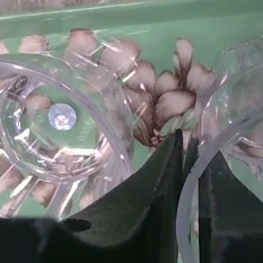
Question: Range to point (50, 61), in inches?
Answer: 8.5 in

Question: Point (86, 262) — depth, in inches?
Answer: 1.7 in

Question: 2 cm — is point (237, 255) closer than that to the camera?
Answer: no

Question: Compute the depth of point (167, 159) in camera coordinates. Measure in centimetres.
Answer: 11.9 cm

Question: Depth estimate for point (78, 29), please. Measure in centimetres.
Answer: 21.2 cm

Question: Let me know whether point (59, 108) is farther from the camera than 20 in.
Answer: no

